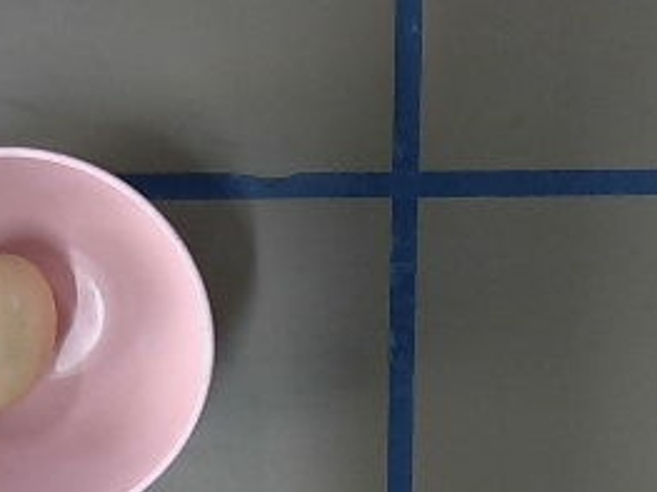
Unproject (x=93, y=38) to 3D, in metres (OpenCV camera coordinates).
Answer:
(-0.087, -0.077, 0.426)

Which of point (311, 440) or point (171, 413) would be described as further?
point (311, 440)

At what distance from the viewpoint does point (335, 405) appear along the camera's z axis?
0.453 m

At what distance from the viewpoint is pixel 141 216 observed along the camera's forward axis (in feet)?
1.287

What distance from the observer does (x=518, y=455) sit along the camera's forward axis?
46.0 cm

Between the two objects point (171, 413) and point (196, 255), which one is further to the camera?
point (196, 255)

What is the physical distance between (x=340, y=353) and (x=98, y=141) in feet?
0.405

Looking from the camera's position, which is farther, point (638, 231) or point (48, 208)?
point (638, 231)

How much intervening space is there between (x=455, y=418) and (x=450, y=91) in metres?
0.127

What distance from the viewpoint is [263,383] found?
0.451 metres

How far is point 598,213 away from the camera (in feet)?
1.458

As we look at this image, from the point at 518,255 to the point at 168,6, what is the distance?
0.161 m

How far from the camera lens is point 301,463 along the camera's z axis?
1.498 ft

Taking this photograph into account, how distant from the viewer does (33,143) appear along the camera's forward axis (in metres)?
0.432

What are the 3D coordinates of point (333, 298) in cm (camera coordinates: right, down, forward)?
(0.2, 2.0, 44.6)

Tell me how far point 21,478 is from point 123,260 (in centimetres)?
8.8

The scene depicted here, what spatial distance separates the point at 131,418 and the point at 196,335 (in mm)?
46

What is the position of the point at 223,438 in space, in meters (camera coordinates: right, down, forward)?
(-0.042, 0.076, 0.454)

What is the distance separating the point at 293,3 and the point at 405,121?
0.197ft

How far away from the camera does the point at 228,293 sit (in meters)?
0.444

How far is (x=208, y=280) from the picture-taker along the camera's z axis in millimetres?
443
